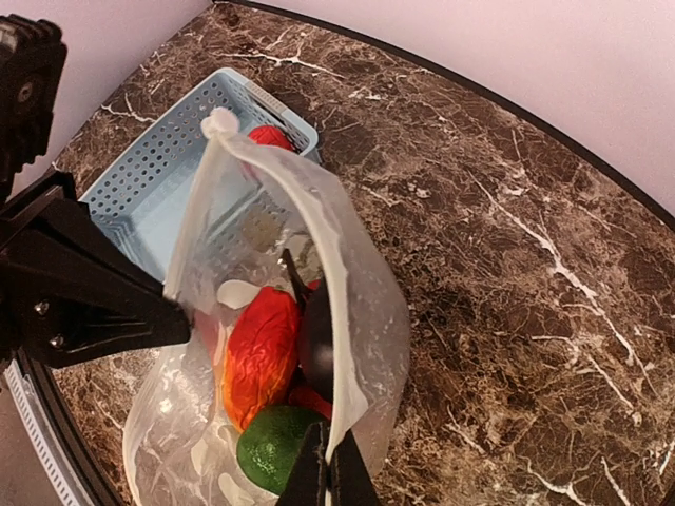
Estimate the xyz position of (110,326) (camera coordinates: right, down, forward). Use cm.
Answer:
(-9.1, 3.0, 13.0)

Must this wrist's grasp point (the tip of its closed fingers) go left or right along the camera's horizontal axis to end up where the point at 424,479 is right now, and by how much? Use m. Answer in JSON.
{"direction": "right", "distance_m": 0.091}

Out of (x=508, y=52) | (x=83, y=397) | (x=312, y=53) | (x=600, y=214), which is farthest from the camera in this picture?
(x=312, y=53)

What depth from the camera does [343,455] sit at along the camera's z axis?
74 mm

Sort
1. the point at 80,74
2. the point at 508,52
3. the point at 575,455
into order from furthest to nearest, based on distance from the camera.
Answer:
1. the point at 80,74
2. the point at 508,52
3. the point at 575,455

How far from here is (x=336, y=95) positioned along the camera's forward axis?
0.461 m

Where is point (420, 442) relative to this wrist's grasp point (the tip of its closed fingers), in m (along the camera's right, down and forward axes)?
(0.087, 0.125, 0.208)

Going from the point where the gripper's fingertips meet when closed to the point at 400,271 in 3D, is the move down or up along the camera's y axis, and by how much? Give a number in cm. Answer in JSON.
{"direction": "up", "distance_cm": 3.4}

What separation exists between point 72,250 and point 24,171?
0.740 m

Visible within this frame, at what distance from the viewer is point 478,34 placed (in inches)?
14.31

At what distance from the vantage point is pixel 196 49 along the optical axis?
0.590m

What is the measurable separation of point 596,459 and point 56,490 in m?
0.700

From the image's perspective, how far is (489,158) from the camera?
0.381 meters

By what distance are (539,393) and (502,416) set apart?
43 millimetres

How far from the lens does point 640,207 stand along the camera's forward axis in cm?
31.6

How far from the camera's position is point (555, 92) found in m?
0.346

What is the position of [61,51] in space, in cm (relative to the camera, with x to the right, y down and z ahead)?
(-8.6, -6.5, 8.2)

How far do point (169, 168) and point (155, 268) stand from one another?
144mm

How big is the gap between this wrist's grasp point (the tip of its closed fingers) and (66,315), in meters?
0.113

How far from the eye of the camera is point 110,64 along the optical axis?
59.1 cm

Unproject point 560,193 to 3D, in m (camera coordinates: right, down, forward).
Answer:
(0.263, -0.068, 0.347)

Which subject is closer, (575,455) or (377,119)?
(575,455)

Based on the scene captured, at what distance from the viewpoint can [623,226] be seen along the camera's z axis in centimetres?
31.6

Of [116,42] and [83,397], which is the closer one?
[83,397]

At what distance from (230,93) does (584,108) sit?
454 millimetres

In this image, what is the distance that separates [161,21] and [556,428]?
3.125 feet

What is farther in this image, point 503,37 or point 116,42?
point 116,42
